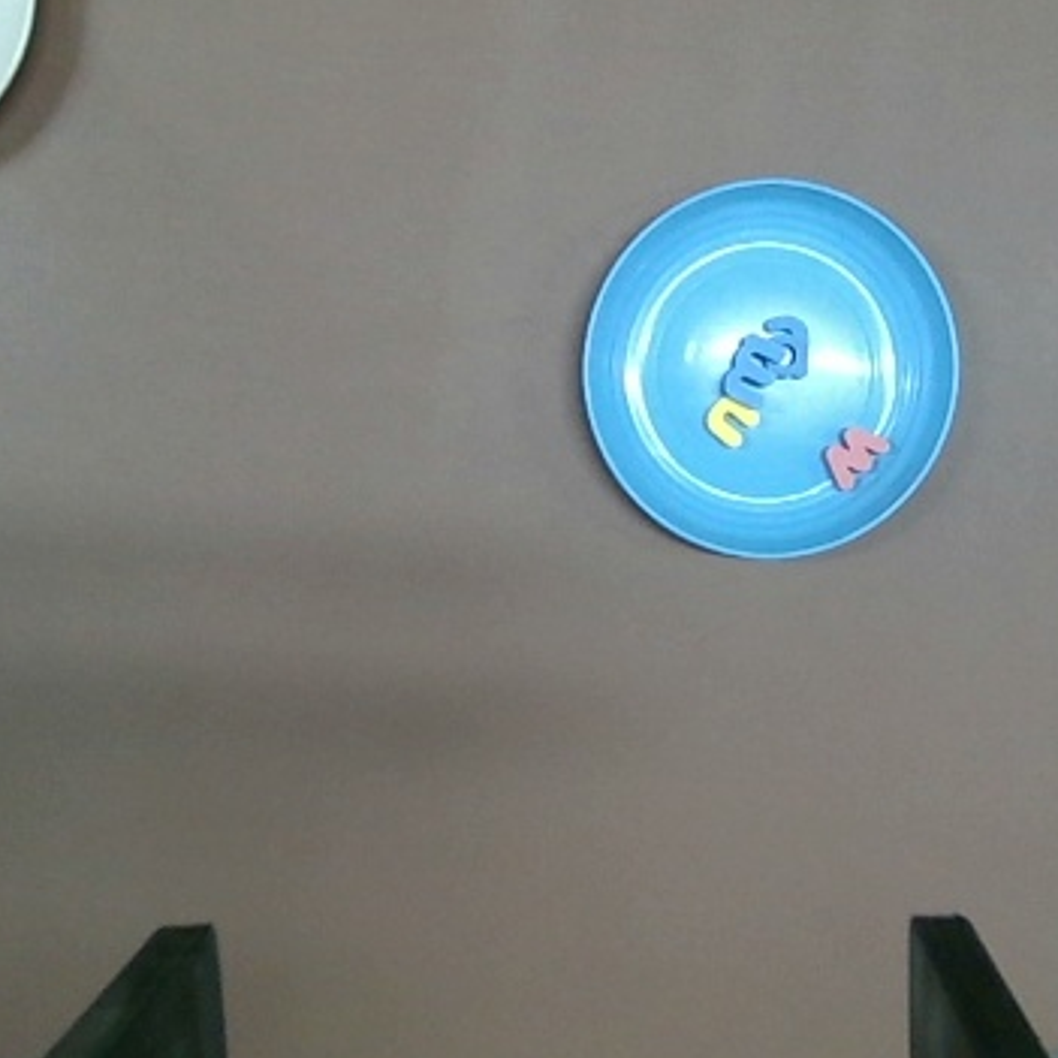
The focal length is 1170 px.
[request] will need to grip the blue plate, how wide is it
A) 30.5 centimetres B) 19.7 centimetres C) 12.8 centimetres
[reply] B
[request] Depth of the blue plate from the viewer?
A) 118.0 centimetres B) 62.5 centimetres C) 33.1 centimetres
[reply] B
